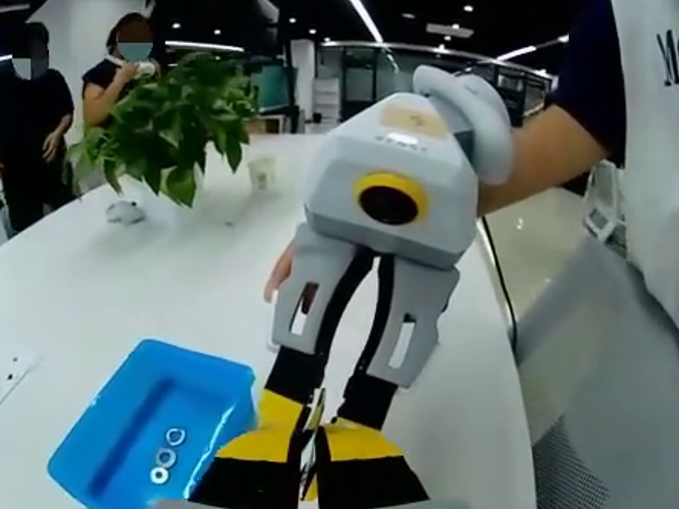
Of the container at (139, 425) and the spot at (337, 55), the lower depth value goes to the container at (139, 425).
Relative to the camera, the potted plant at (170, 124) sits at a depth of 44.0 cm.
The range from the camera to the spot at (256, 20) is 143.2 cm.
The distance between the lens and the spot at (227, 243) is 54.9 cm.
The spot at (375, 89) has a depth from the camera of 561.8 cm.
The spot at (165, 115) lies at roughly 44.4 cm from the camera.
